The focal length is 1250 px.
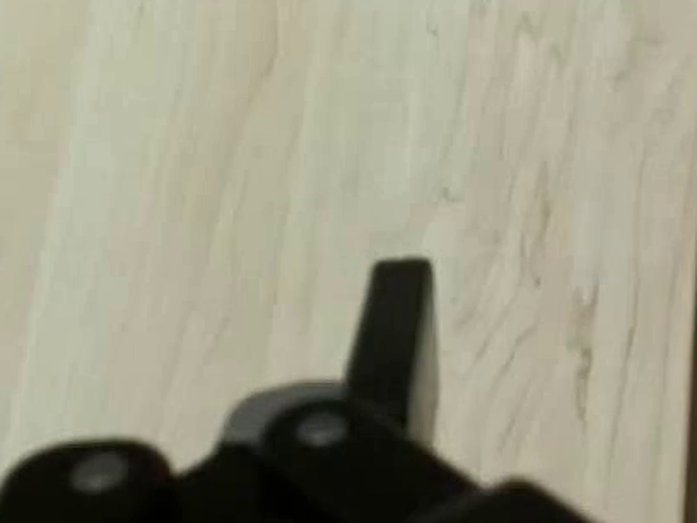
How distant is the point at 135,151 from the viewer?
1.595 feet

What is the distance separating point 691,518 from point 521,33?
0.179m

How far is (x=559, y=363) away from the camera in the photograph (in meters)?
0.413

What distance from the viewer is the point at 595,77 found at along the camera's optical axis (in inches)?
16.97

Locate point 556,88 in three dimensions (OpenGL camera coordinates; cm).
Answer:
(7.3, 6.1, -43.5)

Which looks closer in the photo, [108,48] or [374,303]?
[374,303]

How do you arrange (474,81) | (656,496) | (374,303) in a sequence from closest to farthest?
(374,303)
(656,496)
(474,81)

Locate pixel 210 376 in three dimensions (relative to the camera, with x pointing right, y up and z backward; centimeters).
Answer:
(-4.6, -4.0, -45.4)

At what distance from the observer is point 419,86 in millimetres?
453

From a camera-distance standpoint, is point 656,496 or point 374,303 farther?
point 656,496

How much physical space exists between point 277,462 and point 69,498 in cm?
1.7

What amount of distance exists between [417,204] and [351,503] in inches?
13.34

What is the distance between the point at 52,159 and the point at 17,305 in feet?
0.184

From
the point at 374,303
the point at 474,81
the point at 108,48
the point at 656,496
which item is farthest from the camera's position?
the point at 108,48

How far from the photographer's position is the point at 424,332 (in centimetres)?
13.9

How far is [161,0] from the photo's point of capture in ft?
1.635

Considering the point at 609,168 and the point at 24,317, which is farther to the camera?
the point at 24,317

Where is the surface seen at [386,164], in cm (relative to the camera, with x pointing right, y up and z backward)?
(1.4, 3.5, -45.0)

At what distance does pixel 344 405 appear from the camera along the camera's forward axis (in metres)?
0.121

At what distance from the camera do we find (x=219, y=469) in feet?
0.400

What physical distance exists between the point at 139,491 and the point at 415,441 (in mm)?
25

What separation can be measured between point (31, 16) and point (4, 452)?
0.170 metres

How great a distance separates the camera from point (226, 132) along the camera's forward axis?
475 millimetres
